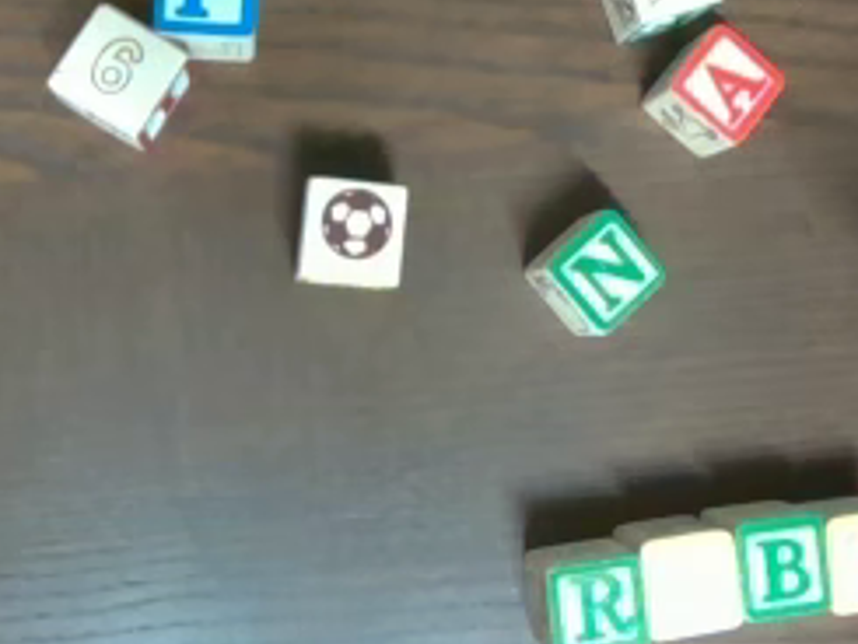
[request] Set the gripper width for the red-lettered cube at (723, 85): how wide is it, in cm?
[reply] Roughly 3.7cm.
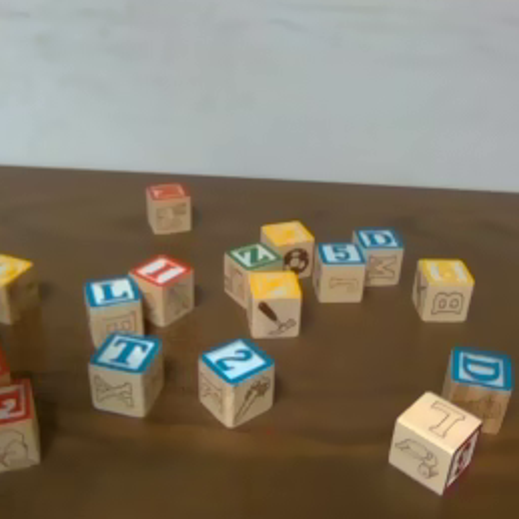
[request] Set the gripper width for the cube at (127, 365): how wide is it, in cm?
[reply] Roughly 3.7cm.
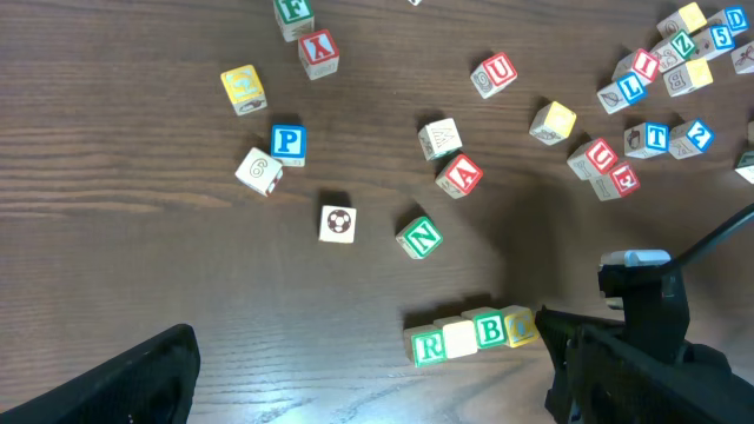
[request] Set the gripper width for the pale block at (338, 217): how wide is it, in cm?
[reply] Roughly 3.0cm.
